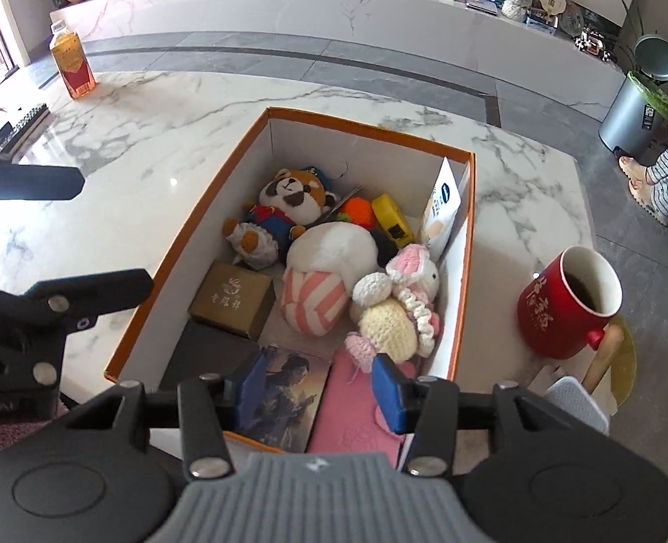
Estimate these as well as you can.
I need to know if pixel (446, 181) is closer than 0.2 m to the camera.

No.

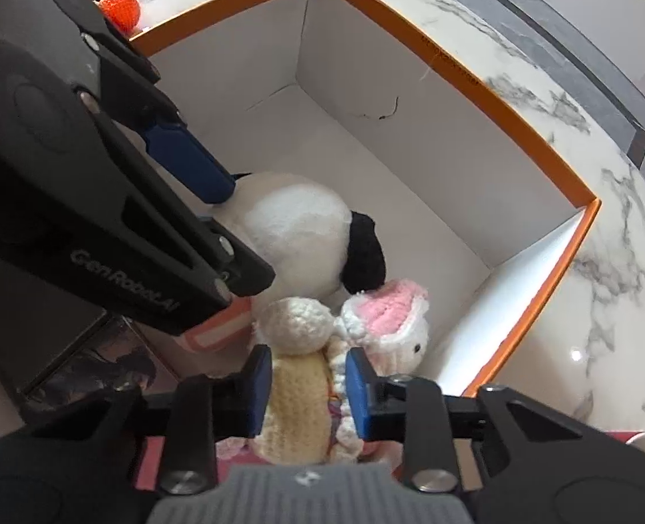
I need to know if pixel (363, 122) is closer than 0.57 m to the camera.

Yes.

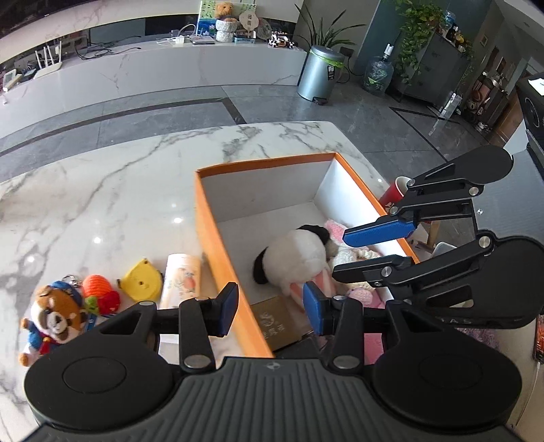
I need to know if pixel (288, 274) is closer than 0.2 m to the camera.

No.

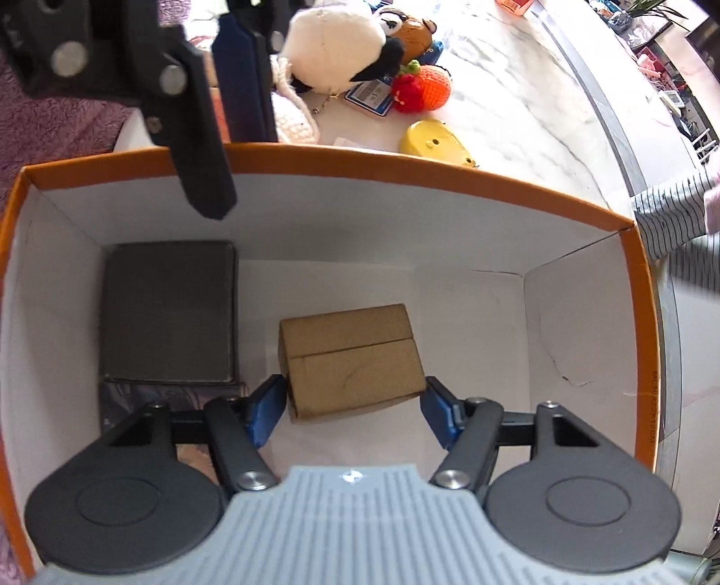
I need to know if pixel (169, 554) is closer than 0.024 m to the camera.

No.

